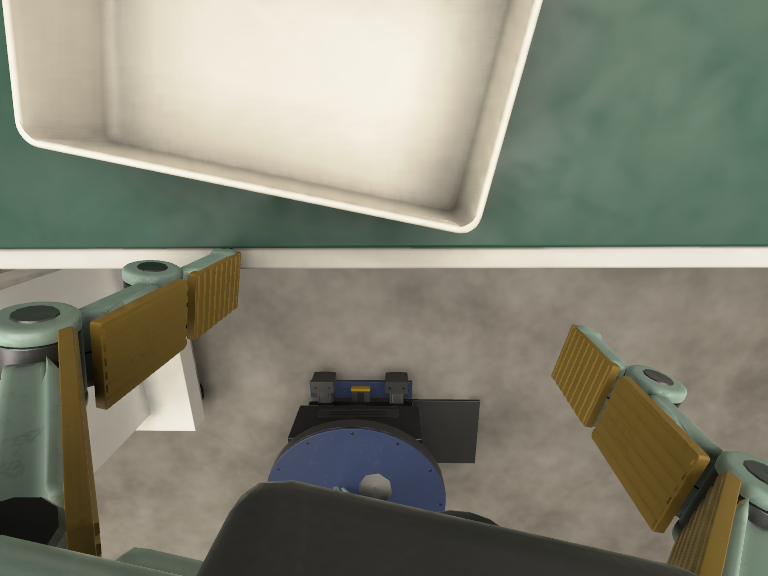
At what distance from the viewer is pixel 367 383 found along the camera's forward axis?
1201mm

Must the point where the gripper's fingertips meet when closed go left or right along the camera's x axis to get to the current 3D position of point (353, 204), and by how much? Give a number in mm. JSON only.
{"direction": "left", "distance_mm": 20}

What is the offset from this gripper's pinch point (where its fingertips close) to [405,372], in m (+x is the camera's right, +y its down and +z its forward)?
(0.059, 0.251, 0.988)

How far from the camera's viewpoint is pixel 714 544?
0.270ft

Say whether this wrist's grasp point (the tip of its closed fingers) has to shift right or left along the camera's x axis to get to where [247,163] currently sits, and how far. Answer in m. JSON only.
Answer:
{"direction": "left", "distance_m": 0.076}

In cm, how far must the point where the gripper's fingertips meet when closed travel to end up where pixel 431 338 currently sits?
97.3

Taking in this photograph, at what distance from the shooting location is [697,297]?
109.4cm

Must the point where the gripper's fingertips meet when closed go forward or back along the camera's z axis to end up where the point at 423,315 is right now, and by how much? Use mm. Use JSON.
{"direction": "forward", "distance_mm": 930}

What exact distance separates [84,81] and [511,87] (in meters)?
0.179

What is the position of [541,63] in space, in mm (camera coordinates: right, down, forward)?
(72, -103, 175)

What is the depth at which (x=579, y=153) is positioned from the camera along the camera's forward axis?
0.612ft

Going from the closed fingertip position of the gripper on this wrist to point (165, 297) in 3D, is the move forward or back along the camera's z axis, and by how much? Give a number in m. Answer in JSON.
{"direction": "back", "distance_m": 0.064}

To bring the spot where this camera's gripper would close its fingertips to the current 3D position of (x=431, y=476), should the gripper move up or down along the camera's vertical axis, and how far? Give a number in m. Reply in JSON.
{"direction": "down", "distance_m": 0.482}

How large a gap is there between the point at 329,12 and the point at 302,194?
0.088 m

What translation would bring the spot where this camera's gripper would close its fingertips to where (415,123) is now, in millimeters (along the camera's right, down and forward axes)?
(7, -93, -23)

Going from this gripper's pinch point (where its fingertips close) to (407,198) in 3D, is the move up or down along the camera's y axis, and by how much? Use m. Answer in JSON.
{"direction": "up", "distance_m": 0.060}

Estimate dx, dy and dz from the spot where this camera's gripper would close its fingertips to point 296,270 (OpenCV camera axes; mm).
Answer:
(-262, -65, 895)

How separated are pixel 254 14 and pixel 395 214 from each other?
0.371 ft

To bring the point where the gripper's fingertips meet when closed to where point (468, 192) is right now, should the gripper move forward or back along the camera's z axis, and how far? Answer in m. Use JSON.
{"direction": "back", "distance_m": 0.036}

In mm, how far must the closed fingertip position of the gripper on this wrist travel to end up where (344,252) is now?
45
